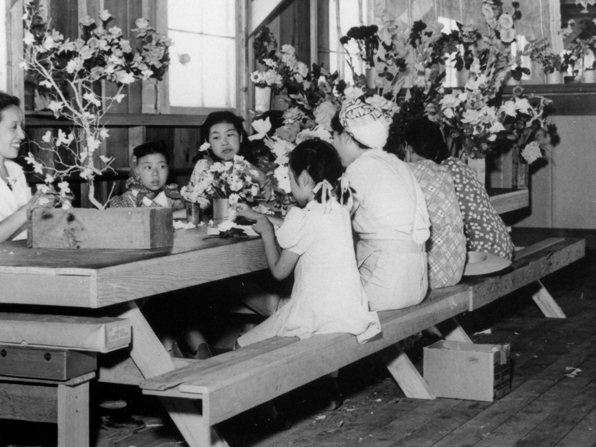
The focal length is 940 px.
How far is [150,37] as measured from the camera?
5744mm

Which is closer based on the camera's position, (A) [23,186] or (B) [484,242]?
(A) [23,186]

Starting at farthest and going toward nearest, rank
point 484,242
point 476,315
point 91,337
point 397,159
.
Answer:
point 476,315
point 484,242
point 397,159
point 91,337

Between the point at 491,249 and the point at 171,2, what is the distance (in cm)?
268

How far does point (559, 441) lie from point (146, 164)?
241cm

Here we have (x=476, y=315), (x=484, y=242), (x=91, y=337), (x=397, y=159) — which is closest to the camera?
(x=91, y=337)

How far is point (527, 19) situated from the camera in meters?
11.3

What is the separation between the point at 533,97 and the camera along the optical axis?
6.56 meters

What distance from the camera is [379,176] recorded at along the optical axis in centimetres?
378

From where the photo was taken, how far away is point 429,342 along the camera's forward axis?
5.10 m

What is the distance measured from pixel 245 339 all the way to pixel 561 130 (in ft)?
13.2

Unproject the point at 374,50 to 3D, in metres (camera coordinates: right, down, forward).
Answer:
(0.39, -0.88, 4.81)

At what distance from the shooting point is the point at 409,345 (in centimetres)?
469

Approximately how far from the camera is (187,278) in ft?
10.1

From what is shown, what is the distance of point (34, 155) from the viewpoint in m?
5.05

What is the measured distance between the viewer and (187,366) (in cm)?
292

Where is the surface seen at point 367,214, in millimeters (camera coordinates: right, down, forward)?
(280, -35, 3810)

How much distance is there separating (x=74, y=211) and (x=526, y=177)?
4.30 metres

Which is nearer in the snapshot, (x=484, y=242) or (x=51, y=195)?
(x=51, y=195)

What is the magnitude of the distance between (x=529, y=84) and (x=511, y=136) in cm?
87

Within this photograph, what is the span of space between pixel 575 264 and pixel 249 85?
336 cm

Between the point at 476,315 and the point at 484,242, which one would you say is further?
the point at 476,315

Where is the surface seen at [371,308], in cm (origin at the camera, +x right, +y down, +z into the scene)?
(30, 35, 387)
